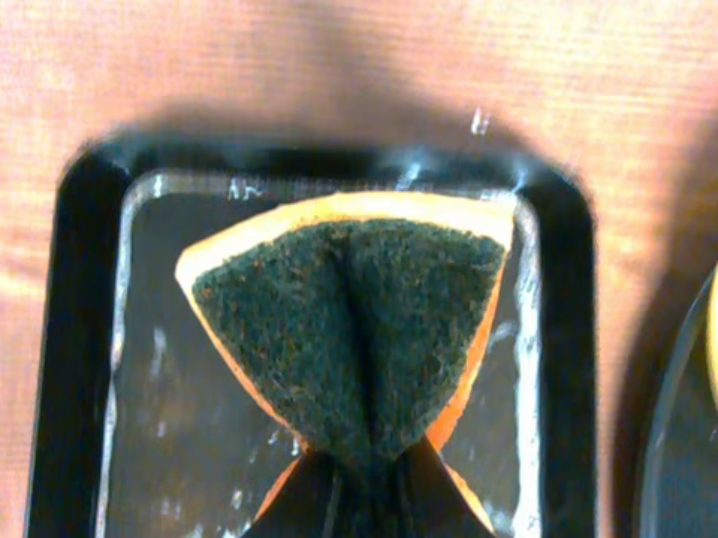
**Determine the distance from the sponge tray near 74,344 to the spot at pixel 362,432. Reply in plain English.**
A string stretched from the sponge tray near 74,344 to the spot at pixel 362,432 would measure 5.8 inches.

**Determine the distance from the spot at pixel 555,408 to the spot at pixel 506,314. Reply in plain English.**
A string stretched from the spot at pixel 555,408 to the spot at pixel 506,314 would measure 1.7 inches.

**Determine the distance from the spot at pixel 631,157 to the spot at pixel 688,402. Reply in plain English.**
A string stretched from the spot at pixel 631,157 to the spot at pixel 688,402 would measure 4.5 inches.

**Determine the distance from the spot at pixel 628,81 to the spot at pixel 80,514. Reply in plain English.**
A string stretched from the spot at pixel 628,81 to the spot at pixel 80,514 would measure 11.7 inches.

**Going by depth from the camera, is the sponge tray near 74,344 the nearer one relative to the spot at pixel 688,402? Answer yes or no.**
yes

**Which is farther away in this picture, the spot at pixel 628,81 or the spot at pixel 80,514? Reply in plain English.**
From the camera's viewpoint, the farther of the spot at pixel 628,81 and the spot at pixel 80,514 is the spot at pixel 628,81.

**Tell me the distance between the camera and the spot at pixel 631,157. Reply in plain English.**
The estimated depth of the spot at pixel 631,157 from the camera is 8.8 inches.

**Could you estimate how far the spot at pixel 555,408 is from the camera? Reply in plain English.**
The distance between the lens and the spot at pixel 555,408 is 7.8 inches.

